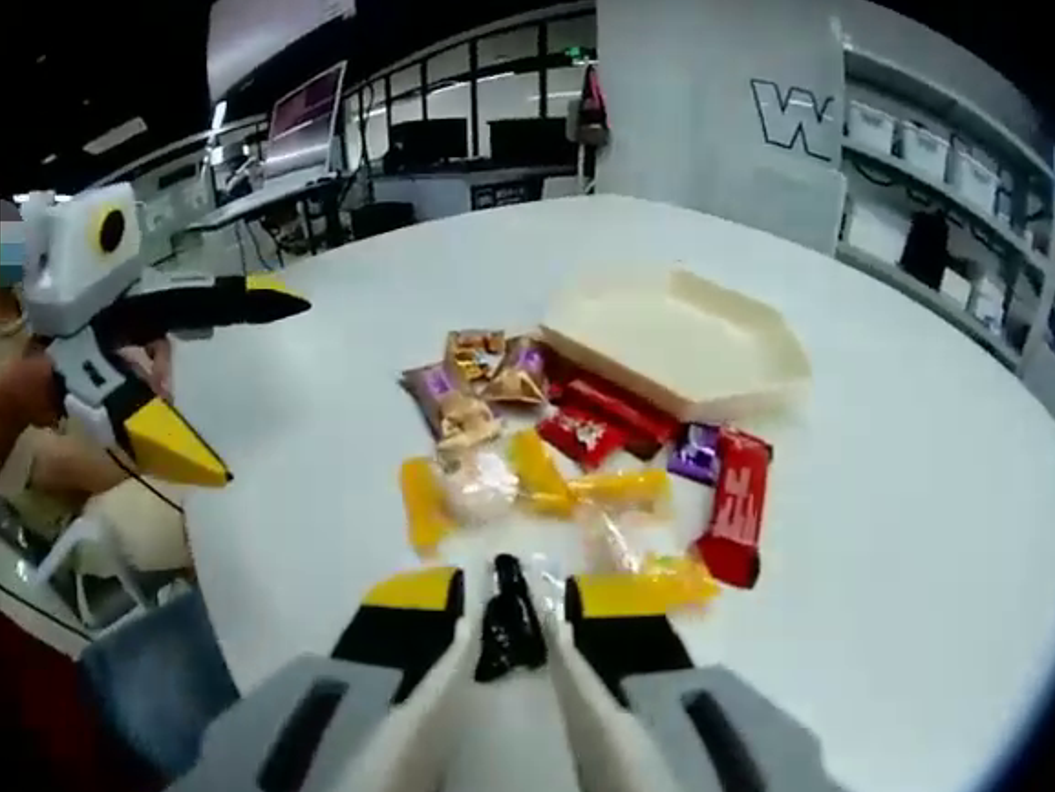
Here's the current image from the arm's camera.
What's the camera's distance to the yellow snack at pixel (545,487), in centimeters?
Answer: 17.3
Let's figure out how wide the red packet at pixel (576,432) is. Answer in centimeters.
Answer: 2.8
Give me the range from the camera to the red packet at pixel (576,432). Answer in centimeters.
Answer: 19.8
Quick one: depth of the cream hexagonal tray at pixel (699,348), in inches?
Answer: 11.1
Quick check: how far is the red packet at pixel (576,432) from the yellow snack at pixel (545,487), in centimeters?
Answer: 3.9
